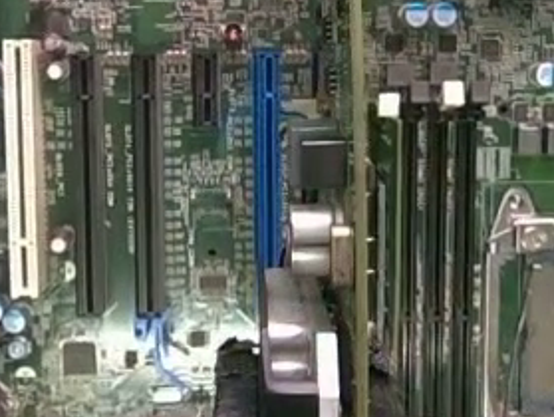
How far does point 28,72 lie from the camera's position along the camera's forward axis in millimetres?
248

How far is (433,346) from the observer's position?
0.284m

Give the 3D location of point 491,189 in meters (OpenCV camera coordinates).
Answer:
(0.075, -0.007, 0.277)

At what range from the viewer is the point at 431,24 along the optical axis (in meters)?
0.262

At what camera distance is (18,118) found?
0.250 m

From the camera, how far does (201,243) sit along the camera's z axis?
274mm

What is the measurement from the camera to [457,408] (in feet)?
0.945

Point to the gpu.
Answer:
[354, 241]

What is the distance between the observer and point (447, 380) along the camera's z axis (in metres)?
0.286

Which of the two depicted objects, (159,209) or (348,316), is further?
(159,209)

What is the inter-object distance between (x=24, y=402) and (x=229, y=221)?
97 millimetres

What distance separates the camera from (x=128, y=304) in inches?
10.86

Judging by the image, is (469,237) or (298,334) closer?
(298,334)

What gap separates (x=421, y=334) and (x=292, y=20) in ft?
0.391

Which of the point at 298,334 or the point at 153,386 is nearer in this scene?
the point at 298,334

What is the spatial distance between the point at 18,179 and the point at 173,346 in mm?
79

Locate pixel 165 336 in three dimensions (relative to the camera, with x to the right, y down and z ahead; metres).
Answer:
(-0.039, 0.044, 0.278)

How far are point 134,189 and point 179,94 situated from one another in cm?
3.6

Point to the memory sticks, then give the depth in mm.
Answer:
(437, 219), 276 mm
